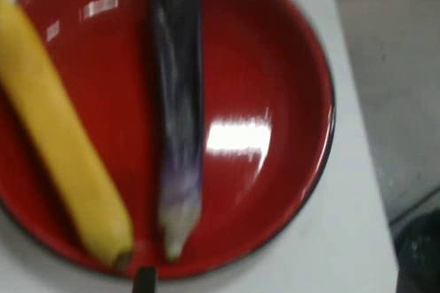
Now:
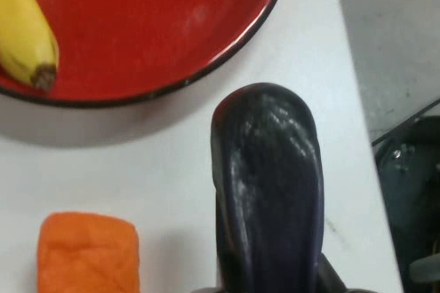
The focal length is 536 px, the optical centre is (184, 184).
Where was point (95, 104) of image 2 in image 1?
[165, 278]
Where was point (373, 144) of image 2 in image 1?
[391, 227]
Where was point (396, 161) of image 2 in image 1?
[413, 251]
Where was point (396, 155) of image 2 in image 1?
[414, 247]
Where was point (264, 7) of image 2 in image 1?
[308, 185]
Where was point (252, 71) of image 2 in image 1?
[295, 231]
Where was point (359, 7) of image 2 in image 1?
[369, 93]
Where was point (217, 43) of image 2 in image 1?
[267, 217]
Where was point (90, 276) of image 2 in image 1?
out of view
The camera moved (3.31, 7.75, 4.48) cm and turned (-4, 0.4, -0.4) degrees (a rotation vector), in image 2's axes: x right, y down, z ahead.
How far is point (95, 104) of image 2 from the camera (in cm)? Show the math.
Same point in image 1: (165, 278)
Lens distortion: small
Without the rotation = (165, 278) rotated by (4, -0.4, 0.4) degrees = (161, 240)
Parallax in y = 240 - 104 = 136 px
Pixels from centre = 240 - 184 = 56 px
Depth = (focal length * move down - pixels from centre * move ahead) / parallax = (536 * 7.75 - 56 * 4.48) / 136 = (4154 - 250.88) / 136 = 3903.12 / 136 = 28.7 cm
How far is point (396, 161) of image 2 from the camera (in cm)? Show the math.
Same point in image 1: (413, 251)
Lens distortion: small
Without the rotation = (413, 251) rotated by (4, -0.4, 0.4) degrees = (407, 215)
Parallax in y = 215 - 161 = 54 px
Pixels from centre = 215 - 184 = 31 px
Depth = (focal length * move down - pixels from centre * move ahead) / parallax = (536 * 7.75 - 31 * 4.48) / 54 = (4154 - 138.88) / 54 = 4015.12 / 54 = 74.4 cm
